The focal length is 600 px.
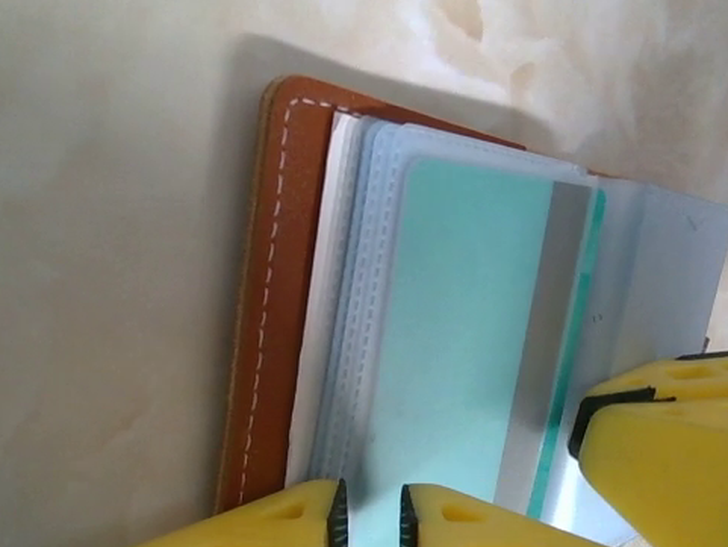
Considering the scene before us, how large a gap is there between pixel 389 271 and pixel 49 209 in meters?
0.05

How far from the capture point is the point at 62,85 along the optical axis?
0.07 m

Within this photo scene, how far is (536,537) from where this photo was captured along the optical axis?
7.1 cm

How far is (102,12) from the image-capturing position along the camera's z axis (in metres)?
0.07

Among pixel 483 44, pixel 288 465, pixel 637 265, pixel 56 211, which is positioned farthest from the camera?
pixel 637 265

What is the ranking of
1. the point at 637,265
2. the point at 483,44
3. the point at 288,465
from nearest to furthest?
1. the point at 288,465
2. the point at 483,44
3. the point at 637,265

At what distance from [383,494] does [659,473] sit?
0.168ft

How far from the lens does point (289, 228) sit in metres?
0.08

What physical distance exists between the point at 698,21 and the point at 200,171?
0.16 metres

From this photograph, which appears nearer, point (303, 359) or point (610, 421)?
point (303, 359)

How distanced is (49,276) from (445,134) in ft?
0.19

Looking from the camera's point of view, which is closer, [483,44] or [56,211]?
[56,211]

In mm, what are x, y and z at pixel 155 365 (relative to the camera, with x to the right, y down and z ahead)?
(-27, 12, 78)

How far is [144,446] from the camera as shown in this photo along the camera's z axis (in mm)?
78

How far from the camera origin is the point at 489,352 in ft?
0.36

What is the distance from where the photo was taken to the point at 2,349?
0.07 m

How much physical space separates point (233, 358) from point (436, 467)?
1.74 inches

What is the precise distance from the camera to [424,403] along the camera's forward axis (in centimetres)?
10.0

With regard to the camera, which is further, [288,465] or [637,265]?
[637,265]

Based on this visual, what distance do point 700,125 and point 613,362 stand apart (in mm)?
96

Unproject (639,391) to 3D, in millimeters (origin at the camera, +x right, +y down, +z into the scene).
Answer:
(59, 25, 125)

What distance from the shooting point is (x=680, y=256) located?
0.15 m

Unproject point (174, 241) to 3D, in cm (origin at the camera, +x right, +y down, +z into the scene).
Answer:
(-2.4, -0.4, 7.7)
